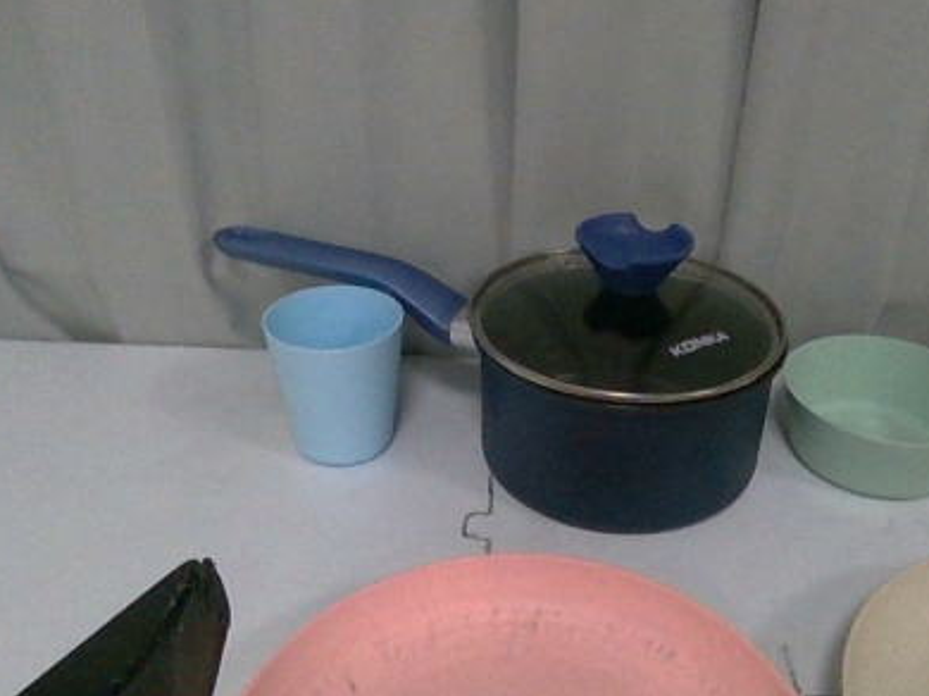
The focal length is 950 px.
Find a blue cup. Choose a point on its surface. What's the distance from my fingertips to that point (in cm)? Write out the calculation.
Where the fingertips would meet: pixel (590, 569), depth ≈ 10.2 cm
Blue cup: pixel (334, 325), depth ≈ 55.7 cm
Forward = object depth − fingertip depth = 55.7 − 10.2 = 45.5 cm
Right of the fingertips ≈ -10.9 cm
Down from the fingertips ≈ -4.7 cm
Straight-line distance = √(forward² + right² + down²) = √(45.5² + (-10.9)² + (-4.7)²) = 47.0 cm
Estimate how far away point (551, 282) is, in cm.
54.4
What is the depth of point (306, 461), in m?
0.557
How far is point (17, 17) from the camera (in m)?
0.522
